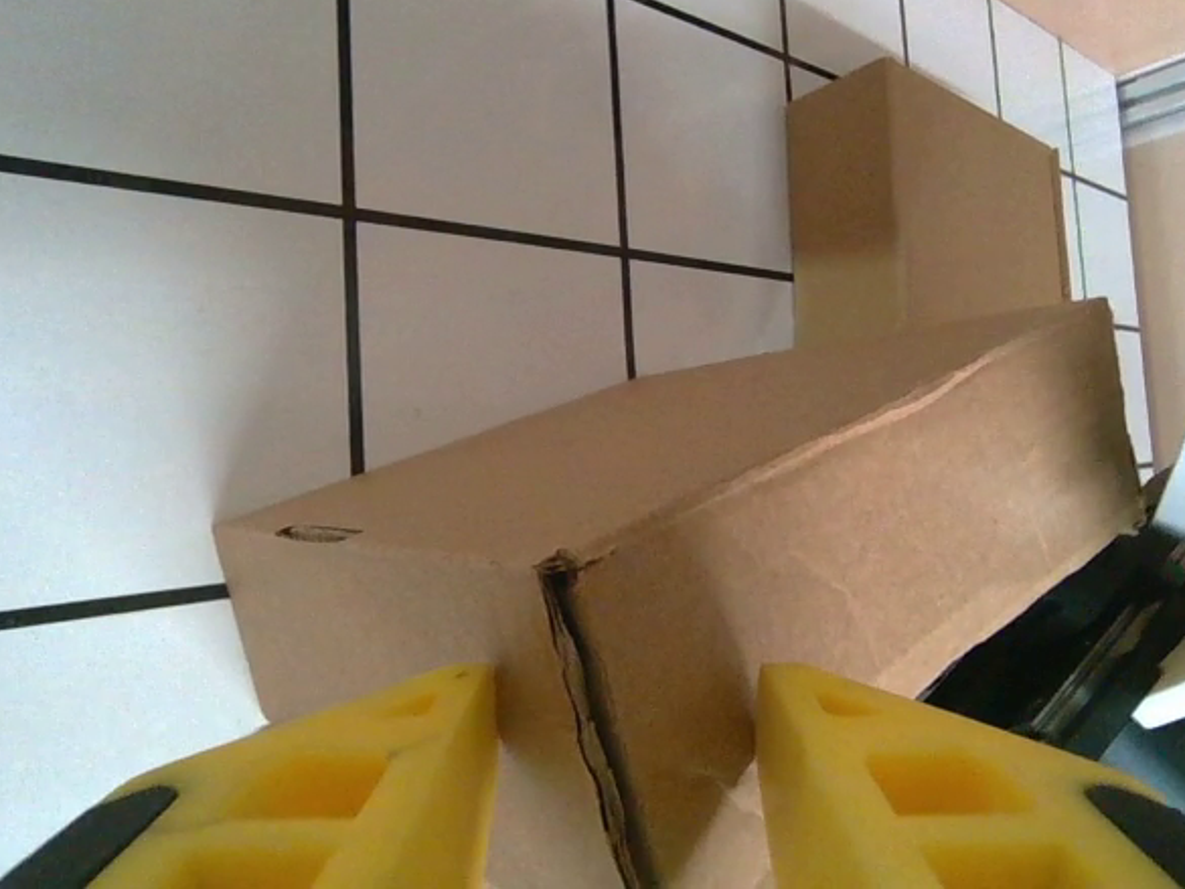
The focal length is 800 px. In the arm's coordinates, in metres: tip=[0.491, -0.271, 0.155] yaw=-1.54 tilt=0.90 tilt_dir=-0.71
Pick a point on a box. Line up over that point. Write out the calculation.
Box: pixel (928, 221)
Spot straight below the gripper: (624, 699)
Offset right in the image ~ 0.228 m
Offset up in the image ~ 0.142 m
Image right, in the arm's axes = (cos(yaw), sin(yaw)) = (cos(-1.54), sin(-1.54)) = (0.031, -1.000)
Image up, in the arm's axes = (-sin(yaw), cos(yaw)) = (1.000, 0.031)
Move = offset right * image right + offset up * image up = 0.228 * (0.031, -1.000) + 0.142 * (1.000, 0.031) = (0.149, -0.224) m
Goal = tip + move = (0.491, -0.271) + (0.149, -0.224) = (0.640, -0.495) m
Length of the move = sqrt(0.149**2 + (-0.224)**2) = 0.269 m
Lined up before moving (within 0.02 m)? 0.269 >= 0.02, so no
